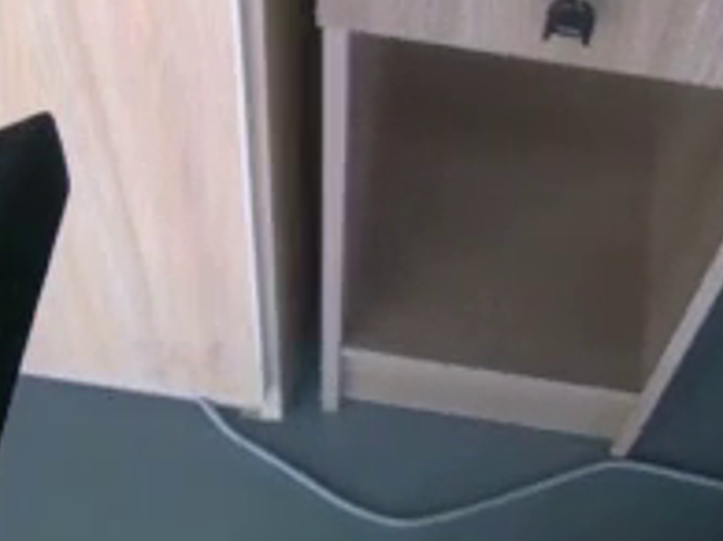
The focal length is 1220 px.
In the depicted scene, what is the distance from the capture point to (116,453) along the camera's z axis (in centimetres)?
115.3

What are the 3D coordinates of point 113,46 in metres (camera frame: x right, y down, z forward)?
(-0.142, -0.128, 0.703)

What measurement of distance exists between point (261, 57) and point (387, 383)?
0.485m

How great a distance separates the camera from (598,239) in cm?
113.7

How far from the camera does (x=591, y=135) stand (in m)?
1.195

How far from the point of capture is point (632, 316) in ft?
3.598

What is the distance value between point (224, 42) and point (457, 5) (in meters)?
0.135

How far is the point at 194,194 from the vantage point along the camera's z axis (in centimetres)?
82.1

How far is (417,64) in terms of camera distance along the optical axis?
1.216 metres

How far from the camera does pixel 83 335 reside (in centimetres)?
101.9

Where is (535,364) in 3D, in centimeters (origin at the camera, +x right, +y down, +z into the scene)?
(15.4, 8.3, 107.3)

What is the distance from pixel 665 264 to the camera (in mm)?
1028

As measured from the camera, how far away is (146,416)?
117.3 cm

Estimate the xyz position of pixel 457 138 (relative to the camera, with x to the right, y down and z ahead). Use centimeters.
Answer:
(9.5, -12.7, 118.4)

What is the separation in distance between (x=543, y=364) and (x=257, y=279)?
0.299m
